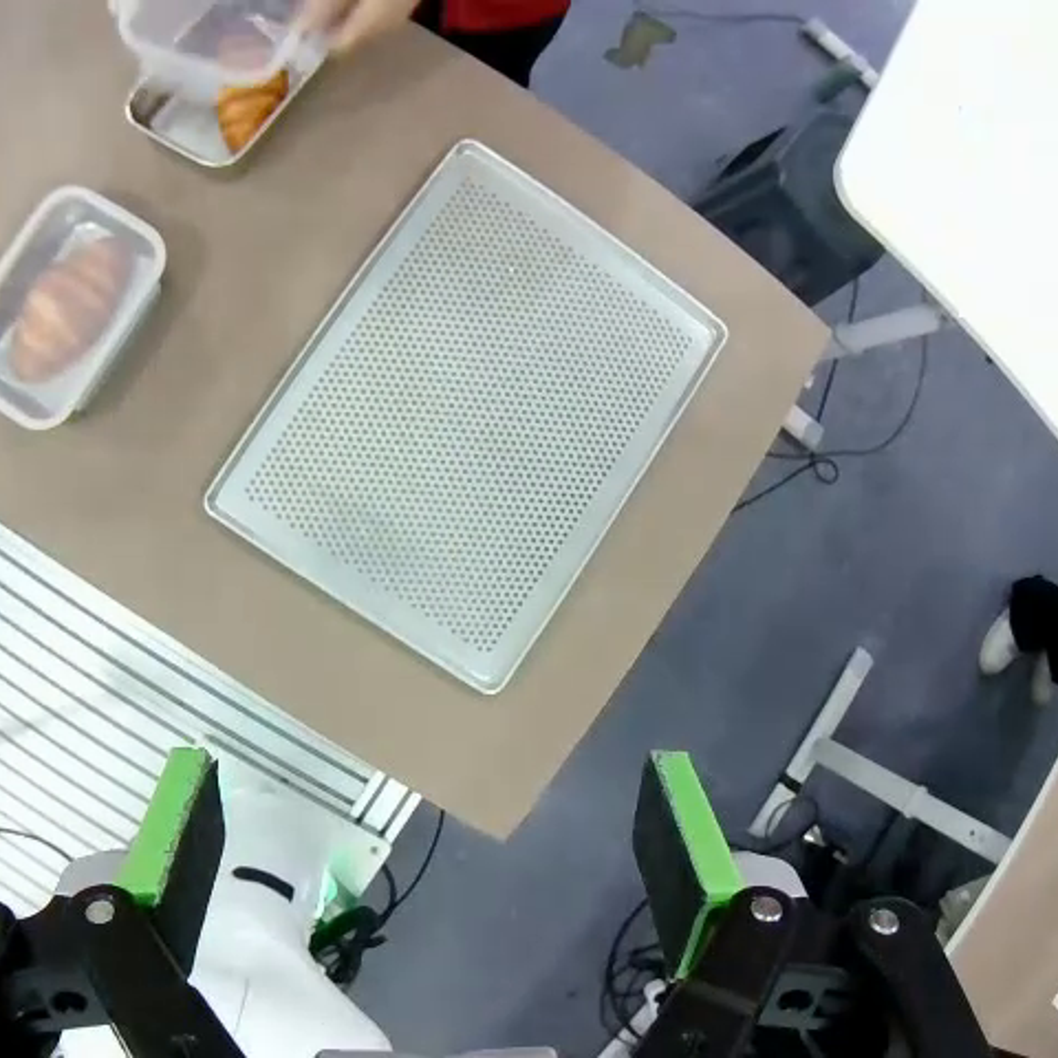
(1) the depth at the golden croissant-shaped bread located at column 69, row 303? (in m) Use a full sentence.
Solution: The golden croissant-shaped bread located at column 69, row 303 appears at a camera distance of 0.600m.
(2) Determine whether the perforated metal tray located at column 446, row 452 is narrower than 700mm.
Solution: Yes.
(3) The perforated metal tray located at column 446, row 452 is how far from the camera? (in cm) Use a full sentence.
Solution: The estimated depth of the perforated metal tray located at column 446, row 452 from the camera is 68.5cm.
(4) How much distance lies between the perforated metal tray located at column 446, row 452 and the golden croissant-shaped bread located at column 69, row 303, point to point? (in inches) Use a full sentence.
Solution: The perforated metal tray located at column 446, row 452 and the golden croissant-shaped bread located at column 69, row 303 sit about 13.7in from each other.
